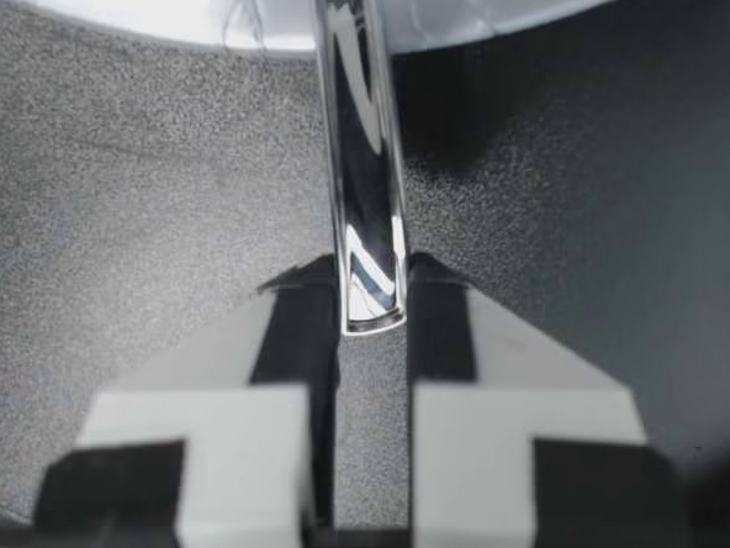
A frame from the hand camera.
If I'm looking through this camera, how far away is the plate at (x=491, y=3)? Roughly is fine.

12 cm.

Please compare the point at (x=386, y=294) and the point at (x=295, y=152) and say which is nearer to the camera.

The point at (x=386, y=294).

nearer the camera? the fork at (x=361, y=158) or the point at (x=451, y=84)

The fork at (x=361, y=158).

